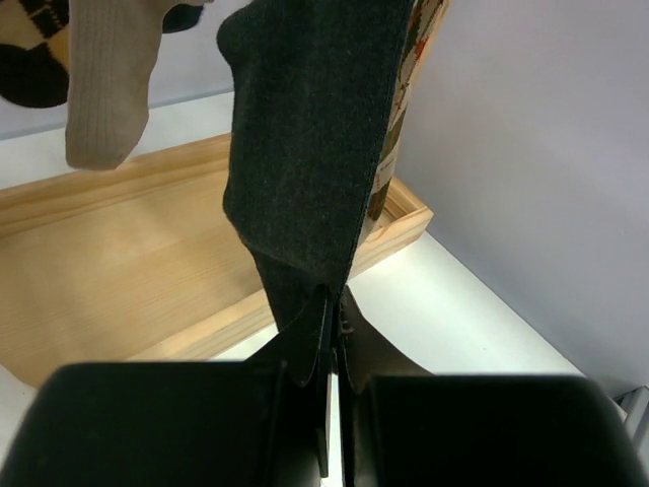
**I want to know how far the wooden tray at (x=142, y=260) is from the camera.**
41.5 cm.

